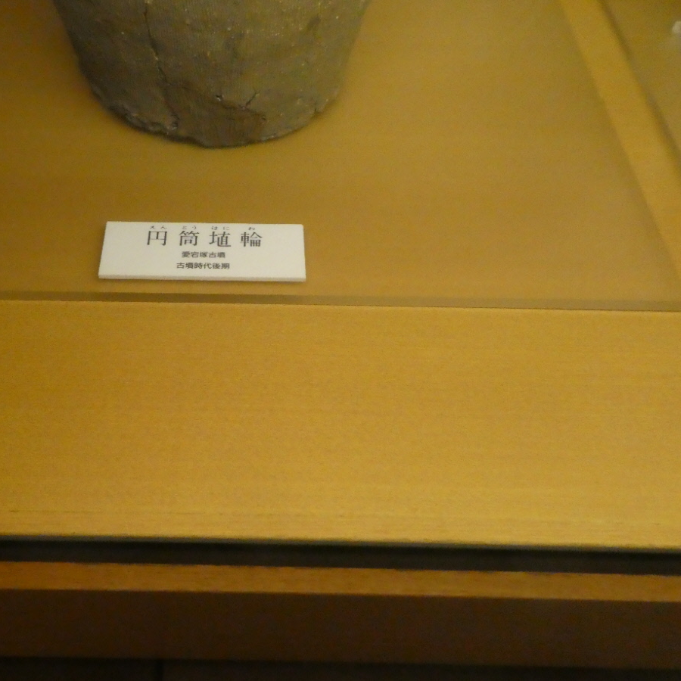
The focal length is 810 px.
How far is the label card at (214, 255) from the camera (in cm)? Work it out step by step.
Endpoints: (101, 250), (304, 253)
Real size ≈ 14.6 cm
Size in the image = √((304 - 101)² + (253 - 250)²) = 203 px
Distance from the camera = focal length × real size / size in the image = 810 × 14.6 / 203 = 58.3 cm
